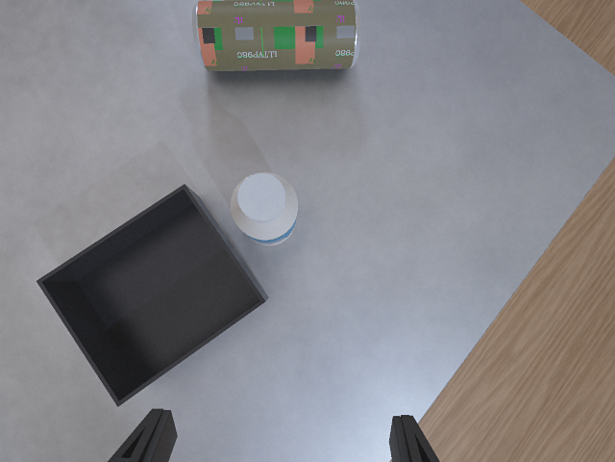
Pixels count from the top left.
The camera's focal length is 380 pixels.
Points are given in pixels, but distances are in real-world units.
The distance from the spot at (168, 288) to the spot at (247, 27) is 22 centimetres.
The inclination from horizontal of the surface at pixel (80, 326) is 90°.
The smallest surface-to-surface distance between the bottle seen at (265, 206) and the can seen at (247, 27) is 10 centimetres.
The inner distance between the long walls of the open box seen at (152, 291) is 10 centimetres.
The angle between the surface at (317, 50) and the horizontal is 58°.
